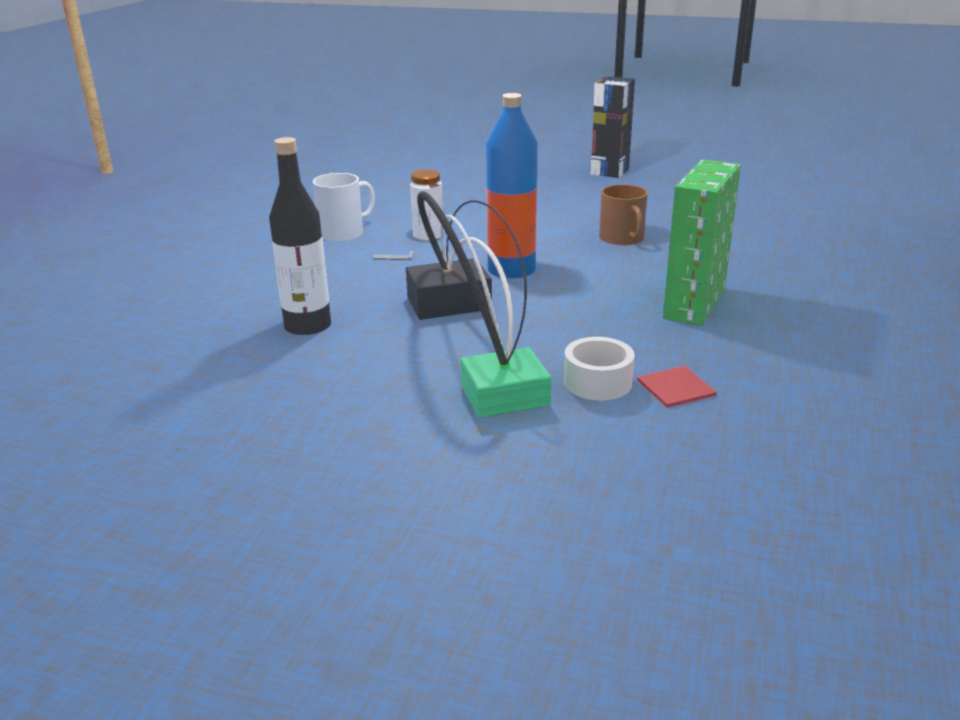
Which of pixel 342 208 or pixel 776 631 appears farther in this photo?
pixel 342 208

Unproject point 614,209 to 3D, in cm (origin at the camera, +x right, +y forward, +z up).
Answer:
(25.4, 169.7, 28.5)

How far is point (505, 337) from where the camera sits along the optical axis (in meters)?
1.405

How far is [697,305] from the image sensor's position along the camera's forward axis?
141.4 cm

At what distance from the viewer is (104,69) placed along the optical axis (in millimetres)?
3264

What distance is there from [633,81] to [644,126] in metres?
0.459

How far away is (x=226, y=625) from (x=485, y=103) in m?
2.131

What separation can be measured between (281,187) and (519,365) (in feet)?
1.466

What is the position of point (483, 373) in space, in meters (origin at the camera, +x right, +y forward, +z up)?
(0.005, 1.215, -0.018)

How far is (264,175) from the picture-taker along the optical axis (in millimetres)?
2142

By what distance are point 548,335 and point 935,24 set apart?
3.315m

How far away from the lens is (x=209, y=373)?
1.321 metres

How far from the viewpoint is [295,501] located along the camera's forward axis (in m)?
1.055

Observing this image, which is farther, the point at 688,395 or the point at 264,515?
the point at 688,395

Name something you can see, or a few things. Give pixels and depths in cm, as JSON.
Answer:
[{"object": "bottle", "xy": [512, 190], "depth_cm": 151.9}, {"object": "jar", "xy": [434, 188], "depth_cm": 170.5}]

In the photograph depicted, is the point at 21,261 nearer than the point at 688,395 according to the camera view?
No

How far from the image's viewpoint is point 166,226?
73.01 inches

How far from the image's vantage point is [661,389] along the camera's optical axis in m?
1.249
